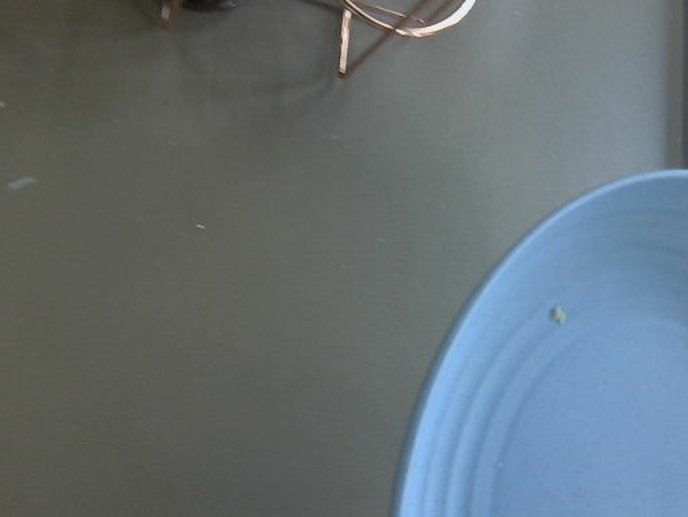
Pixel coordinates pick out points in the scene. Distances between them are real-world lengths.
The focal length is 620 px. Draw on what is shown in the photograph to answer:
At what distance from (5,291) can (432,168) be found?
21.4cm

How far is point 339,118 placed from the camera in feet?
1.043

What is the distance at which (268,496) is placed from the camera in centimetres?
28.3

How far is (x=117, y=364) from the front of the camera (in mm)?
264

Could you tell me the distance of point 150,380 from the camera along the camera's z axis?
268 millimetres

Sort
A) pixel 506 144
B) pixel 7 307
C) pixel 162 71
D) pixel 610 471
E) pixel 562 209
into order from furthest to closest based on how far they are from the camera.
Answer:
pixel 506 144 → pixel 162 71 → pixel 7 307 → pixel 610 471 → pixel 562 209

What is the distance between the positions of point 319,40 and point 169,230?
0.127 meters

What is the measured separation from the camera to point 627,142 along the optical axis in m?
0.398

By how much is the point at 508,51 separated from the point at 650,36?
0.411ft

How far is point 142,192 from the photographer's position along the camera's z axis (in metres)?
0.275

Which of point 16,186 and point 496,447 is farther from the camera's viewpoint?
point 16,186

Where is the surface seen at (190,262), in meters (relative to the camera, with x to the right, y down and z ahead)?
(-0.069, 0.002, 0.280)

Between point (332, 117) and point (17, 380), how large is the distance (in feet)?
0.613

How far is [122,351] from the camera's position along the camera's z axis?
0.265m

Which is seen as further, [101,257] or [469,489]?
[101,257]

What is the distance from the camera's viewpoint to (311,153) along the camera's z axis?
1.016 feet

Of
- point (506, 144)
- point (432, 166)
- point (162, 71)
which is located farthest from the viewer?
point (506, 144)

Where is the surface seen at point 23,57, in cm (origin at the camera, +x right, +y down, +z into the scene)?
(-13.7, -8.6, 26.2)

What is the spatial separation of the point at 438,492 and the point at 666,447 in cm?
8.9

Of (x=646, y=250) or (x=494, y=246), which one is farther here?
(x=494, y=246)

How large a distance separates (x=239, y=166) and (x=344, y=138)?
0.191 ft

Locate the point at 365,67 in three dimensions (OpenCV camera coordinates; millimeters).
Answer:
(12, -102, 328)

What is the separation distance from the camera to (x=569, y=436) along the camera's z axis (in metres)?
0.201
